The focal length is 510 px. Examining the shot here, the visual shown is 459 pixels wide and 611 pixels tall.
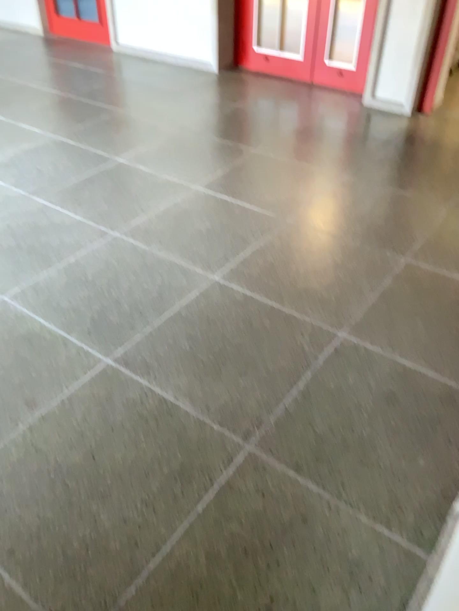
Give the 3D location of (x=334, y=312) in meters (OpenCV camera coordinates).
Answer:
(0.47, 0.06, 2.25)

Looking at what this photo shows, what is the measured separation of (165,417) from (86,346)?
1.68 feet

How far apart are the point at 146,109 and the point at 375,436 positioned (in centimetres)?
346

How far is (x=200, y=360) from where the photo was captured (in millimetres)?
2023

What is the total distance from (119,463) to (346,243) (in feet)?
5.43

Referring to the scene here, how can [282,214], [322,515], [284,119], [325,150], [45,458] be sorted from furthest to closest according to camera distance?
[284,119], [325,150], [282,214], [45,458], [322,515]

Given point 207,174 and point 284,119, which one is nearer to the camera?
point 207,174

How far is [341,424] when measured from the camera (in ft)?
5.81

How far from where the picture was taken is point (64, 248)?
8.68 feet

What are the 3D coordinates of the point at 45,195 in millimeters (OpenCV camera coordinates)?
(-1115, -630, 3115)

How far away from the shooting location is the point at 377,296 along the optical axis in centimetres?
236

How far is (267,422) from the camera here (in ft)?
5.81

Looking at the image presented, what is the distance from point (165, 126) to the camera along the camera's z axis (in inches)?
157

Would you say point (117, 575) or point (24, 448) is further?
point (24, 448)

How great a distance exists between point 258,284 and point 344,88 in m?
3.11

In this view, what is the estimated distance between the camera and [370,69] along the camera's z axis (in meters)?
4.32

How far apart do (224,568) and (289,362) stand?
0.82 meters

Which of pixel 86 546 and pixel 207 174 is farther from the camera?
pixel 207 174

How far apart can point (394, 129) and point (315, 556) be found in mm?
3602

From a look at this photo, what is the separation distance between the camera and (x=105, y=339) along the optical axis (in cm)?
213

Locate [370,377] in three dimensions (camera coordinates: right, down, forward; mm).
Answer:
(543, 299, 1954)

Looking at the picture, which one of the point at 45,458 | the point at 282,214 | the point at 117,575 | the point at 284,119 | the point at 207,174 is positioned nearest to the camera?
the point at 117,575

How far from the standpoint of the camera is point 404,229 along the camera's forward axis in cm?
284
